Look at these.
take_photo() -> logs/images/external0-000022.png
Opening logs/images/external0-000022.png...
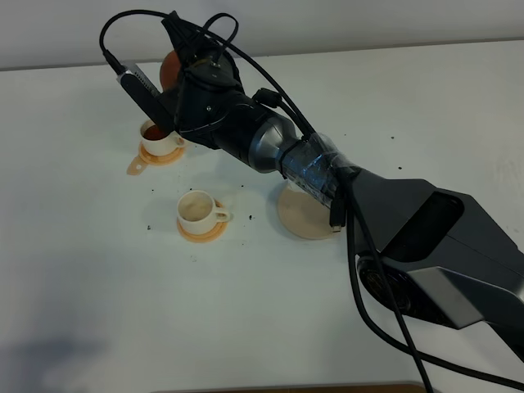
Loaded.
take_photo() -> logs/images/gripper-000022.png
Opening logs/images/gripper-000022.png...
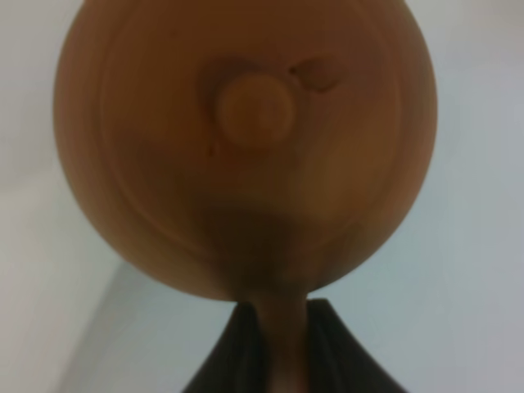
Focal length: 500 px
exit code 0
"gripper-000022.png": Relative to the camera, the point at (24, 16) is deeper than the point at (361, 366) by 89 millimeters.
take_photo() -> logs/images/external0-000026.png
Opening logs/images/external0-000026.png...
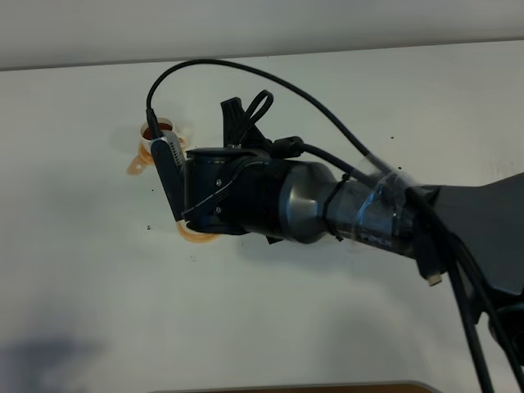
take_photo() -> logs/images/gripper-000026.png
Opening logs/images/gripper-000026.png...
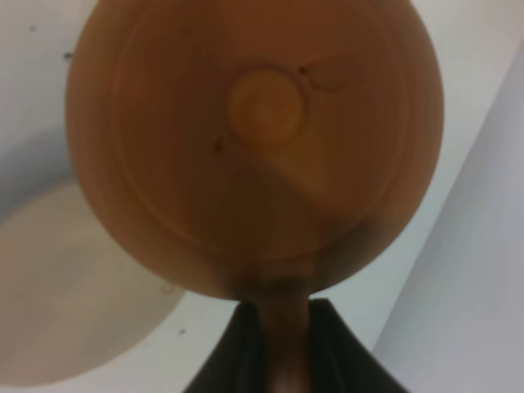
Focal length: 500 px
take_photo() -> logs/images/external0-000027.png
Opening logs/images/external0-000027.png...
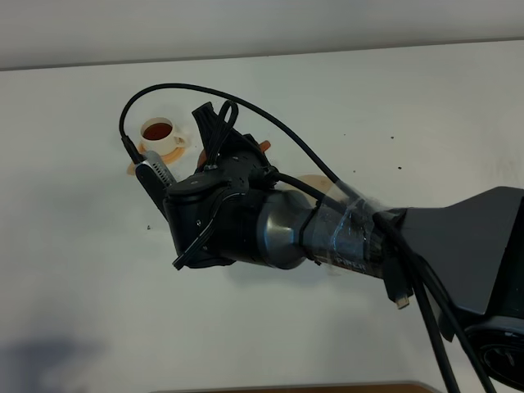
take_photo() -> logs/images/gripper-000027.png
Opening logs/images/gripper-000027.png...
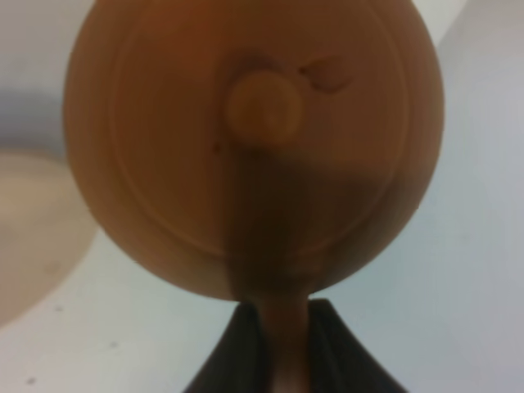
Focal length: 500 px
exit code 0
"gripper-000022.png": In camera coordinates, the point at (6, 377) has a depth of 283 millimeters.
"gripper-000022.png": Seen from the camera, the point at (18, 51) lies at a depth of 182 millimeters.
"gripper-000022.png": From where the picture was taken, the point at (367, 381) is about 81 millimeters away.
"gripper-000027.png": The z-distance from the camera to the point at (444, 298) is 493 millimeters.
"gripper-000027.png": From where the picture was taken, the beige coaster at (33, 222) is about 218 millimeters away.
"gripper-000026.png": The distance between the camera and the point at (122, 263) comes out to 237 millimeters.
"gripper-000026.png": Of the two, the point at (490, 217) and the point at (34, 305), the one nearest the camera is the point at (34, 305).
